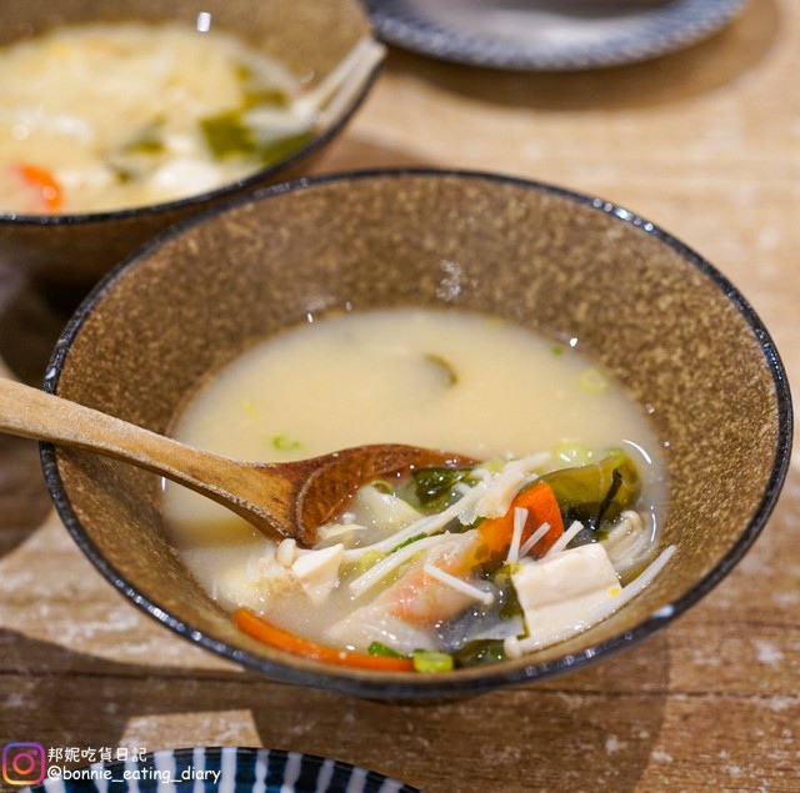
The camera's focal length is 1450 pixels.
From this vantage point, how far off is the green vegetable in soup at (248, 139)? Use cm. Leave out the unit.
41.6
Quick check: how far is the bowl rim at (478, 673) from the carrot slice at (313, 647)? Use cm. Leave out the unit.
3.6
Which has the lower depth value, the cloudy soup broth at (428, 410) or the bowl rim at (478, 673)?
bowl rim
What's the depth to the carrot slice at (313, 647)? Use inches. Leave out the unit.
10.5
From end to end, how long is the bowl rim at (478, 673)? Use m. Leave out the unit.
0.129
